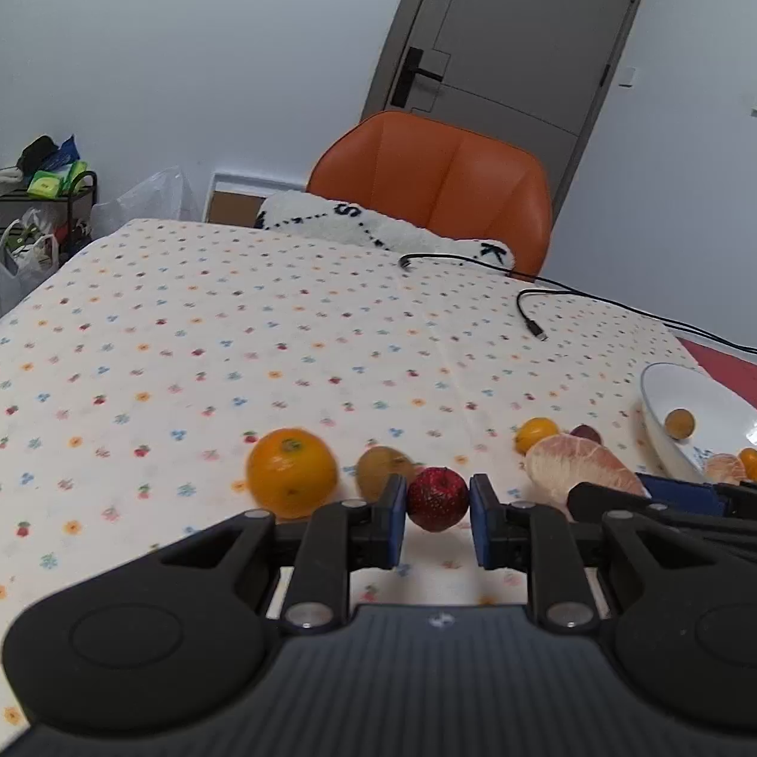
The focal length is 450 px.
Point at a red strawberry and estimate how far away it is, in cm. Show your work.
Location: (436, 504)
Opposite edges: (419, 526), (456, 473)
Size in the image = √((456 - 419)² + (526 - 473)²) = 65 px
Actual size ≈ 2.2 cm
Depth = focal length × actual size / size in the image = 450 × 2.2 / 65 = 15.2 cm
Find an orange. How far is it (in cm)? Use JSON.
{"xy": [290, 466], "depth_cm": 16.4}
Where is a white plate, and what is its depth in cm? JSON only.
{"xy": [729, 426], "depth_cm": 36.5}
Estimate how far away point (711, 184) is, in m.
1.02
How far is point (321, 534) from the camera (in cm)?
8.6
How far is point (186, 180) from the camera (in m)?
1.25
